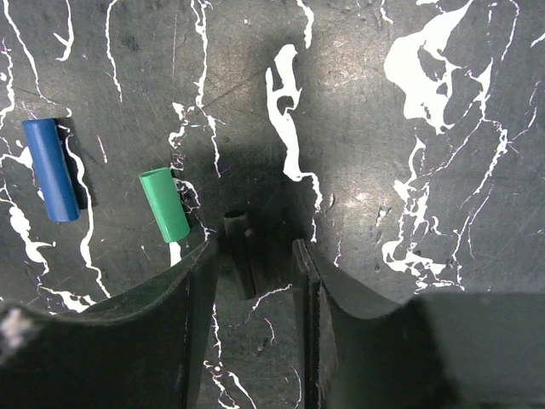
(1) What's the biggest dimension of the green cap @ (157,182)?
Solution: I'd guess 3.1 centimetres.
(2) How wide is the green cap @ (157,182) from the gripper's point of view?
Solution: Just about 1.2 centimetres.
